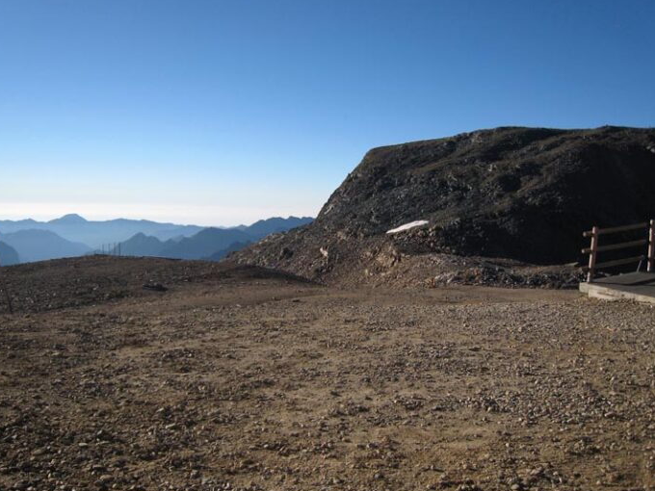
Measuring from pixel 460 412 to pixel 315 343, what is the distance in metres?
3.80

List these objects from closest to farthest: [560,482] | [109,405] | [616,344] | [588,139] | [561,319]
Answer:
[560,482]
[109,405]
[616,344]
[561,319]
[588,139]

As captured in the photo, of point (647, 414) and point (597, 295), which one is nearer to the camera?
point (647, 414)

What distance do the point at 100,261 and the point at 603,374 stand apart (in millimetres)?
20933

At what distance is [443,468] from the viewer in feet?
15.8

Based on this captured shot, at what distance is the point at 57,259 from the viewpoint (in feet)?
82.8

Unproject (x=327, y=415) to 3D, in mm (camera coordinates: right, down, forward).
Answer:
(6, 1904, 6132)

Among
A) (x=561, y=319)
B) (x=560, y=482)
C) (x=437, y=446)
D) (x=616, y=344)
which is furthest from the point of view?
(x=561, y=319)

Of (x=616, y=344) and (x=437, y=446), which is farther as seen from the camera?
(x=616, y=344)

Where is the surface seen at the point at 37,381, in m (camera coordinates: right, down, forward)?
(-3.86, 1.81, 7.27)

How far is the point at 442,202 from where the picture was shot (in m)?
34.3

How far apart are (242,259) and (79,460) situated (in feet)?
104

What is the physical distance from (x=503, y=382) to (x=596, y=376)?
1.22 m

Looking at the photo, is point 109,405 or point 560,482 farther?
point 109,405

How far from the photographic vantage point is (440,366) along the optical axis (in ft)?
25.8

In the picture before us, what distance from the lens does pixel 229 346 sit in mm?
9446

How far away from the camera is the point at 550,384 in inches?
268

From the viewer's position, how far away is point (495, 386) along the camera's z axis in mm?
6880

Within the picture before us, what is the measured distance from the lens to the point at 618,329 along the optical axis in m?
9.56

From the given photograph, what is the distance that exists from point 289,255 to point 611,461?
29.0 metres

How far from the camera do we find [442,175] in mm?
37701

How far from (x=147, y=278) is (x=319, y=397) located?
1397 cm

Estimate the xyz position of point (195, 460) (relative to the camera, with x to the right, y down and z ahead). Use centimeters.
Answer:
(-121, 197, 501)
